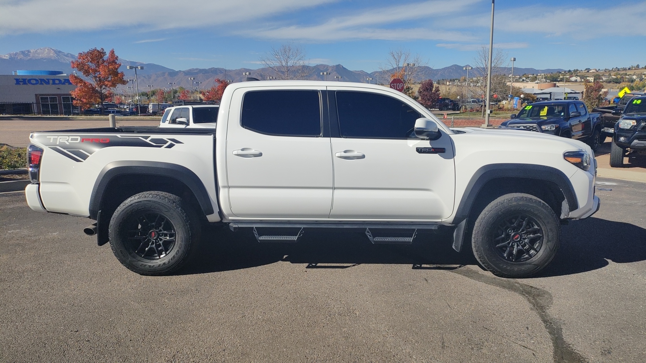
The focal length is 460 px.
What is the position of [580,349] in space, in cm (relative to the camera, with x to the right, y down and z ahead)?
(188, 123, 332)

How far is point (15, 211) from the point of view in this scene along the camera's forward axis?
7309mm

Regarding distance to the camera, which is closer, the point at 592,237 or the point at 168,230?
the point at 168,230

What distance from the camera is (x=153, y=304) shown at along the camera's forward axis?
4039 mm

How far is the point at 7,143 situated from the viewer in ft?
55.5

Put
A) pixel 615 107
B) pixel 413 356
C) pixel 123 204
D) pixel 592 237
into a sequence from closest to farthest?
pixel 413 356
pixel 123 204
pixel 592 237
pixel 615 107

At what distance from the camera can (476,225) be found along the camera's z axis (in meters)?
4.61

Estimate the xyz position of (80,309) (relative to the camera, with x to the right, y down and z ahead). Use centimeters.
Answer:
(-210, 111, 394)

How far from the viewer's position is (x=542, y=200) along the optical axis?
493cm

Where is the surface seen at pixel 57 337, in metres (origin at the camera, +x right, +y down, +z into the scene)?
(-2.02, 1.19, 3.46)

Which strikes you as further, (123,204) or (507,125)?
(507,125)

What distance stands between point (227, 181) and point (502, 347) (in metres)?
2.83

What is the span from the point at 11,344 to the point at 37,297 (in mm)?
883

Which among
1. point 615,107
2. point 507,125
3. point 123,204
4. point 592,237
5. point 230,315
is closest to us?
point 230,315

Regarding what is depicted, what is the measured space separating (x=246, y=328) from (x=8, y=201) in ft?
21.9

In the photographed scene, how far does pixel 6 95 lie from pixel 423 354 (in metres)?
70.9

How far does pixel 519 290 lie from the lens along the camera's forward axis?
4406mm

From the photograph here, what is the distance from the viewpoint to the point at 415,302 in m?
4.10

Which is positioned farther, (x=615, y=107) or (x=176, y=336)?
(x=615, y=107)

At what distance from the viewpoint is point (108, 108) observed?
5672 centimetres

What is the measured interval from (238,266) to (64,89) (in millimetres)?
65015

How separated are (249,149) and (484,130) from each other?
273cm

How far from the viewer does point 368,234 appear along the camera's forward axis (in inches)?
182
